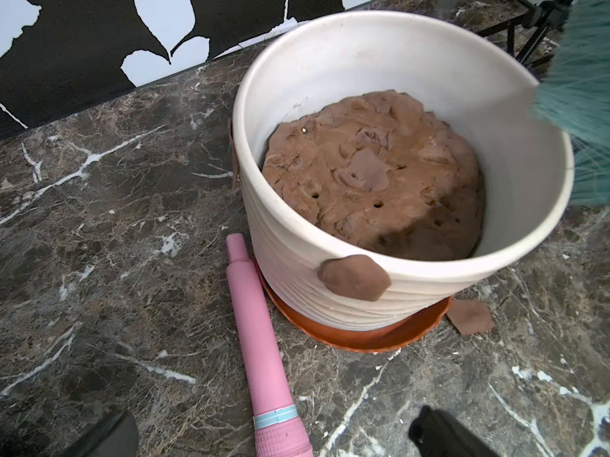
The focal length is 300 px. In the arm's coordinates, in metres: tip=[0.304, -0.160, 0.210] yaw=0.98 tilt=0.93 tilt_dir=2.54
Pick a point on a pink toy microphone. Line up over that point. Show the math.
Pink toy microphone: at (284, 449)
Spot straight below the gripper: (273, 415)
Gap right in the picture ≈ 0.009 m
Gap up in the picture ≈ -0.022 m
Picture right, in the arm's axes = (cos(yaw), sin(yaw)) = (cos(0.98), sin(0.98)) = (0.557, 0.830)
Picture up, in the arm's axes = (-sin(yaw), cos(yaw)) = (-0.830, 0.557)
Move = gap right * picture right + gap up * picture up = 0.009 * (0.557, 0.830) + (-0.022) * (-0.830, 0.557) = (0.023, -0.005) m
New position = tip + move = (0.304, -0.160) + (0.023, -0.005) = (0.327, -0.165) m
Distance to move = sqrt(0.023^2 + (-0.005)^2) = 0.024 m
Lined up already (within 0.02 m)? 0.024 >= 0.02, so no
